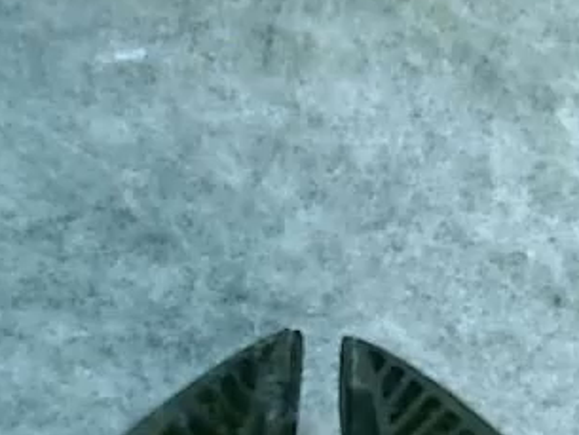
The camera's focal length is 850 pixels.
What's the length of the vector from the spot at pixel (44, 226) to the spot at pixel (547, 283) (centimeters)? 7.9 centimeters.
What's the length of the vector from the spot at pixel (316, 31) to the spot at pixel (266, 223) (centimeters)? 3.2 centimeters.
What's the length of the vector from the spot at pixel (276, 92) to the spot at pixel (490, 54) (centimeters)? 3.6 centimeters.
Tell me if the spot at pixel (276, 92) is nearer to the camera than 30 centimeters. Yes.
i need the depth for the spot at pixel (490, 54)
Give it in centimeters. 13.8 centimeters.
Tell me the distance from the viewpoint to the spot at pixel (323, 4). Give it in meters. 0.139 meters.
